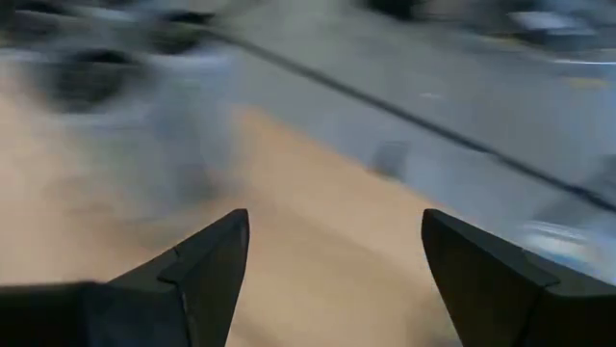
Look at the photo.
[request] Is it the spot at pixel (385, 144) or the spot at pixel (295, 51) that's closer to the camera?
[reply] spot at pixel (385, 144)
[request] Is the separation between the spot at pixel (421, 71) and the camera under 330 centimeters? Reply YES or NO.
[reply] YES.
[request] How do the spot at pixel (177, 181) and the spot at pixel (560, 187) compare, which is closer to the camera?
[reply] spot at pixel (177, 181)
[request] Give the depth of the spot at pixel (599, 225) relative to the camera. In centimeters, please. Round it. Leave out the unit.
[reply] 155
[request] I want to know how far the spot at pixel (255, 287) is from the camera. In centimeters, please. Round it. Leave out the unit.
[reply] 26
